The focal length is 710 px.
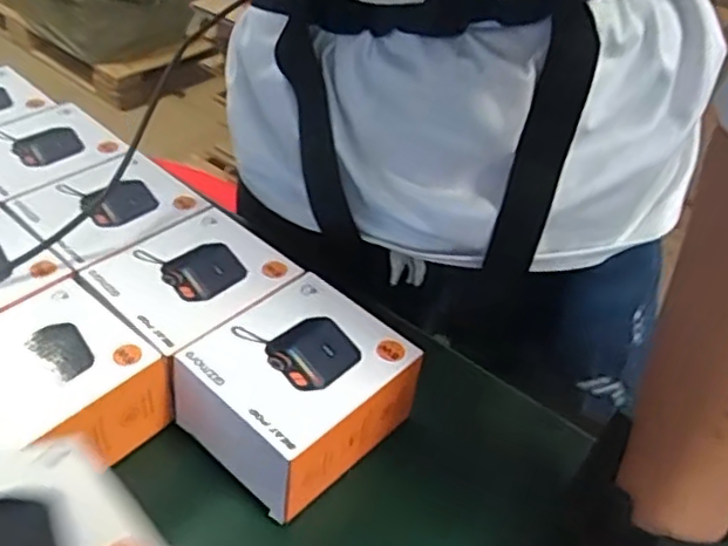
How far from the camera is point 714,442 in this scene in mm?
301

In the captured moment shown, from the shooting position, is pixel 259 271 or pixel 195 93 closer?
pixel 259 271

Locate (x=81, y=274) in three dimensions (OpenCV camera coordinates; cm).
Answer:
(-18.2, 0.1, 44.6)

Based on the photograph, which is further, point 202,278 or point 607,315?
point 607,315

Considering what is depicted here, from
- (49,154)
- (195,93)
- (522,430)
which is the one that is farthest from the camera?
(195,93)

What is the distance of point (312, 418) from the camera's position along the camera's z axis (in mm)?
378

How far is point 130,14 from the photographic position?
2.053m

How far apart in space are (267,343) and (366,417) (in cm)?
7.2

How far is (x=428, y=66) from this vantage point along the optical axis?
0.422 metres

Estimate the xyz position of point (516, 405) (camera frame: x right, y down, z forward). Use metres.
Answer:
(0.095, 0.083, 0.449)

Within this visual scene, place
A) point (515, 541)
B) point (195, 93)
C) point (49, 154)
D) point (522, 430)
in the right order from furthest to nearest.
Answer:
1. point (195, 93)
2. point (49, 154)
3. point (522, 430)
4. point (515, 541)

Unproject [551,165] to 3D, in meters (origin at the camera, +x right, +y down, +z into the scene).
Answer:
(0.115, -0.066, 0.442)

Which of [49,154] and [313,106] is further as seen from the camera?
[49,154]

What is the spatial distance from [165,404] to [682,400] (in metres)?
0.281

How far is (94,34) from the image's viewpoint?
2.001m

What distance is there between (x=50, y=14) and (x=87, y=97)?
10.91 inches

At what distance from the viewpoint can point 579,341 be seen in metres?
0.551

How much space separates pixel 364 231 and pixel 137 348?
17.7 cm

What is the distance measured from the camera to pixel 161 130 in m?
2.086

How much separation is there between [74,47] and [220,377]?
202.0cm

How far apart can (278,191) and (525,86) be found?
183 mm

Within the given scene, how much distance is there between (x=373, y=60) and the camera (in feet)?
1.422

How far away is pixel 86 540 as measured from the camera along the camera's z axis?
254mm
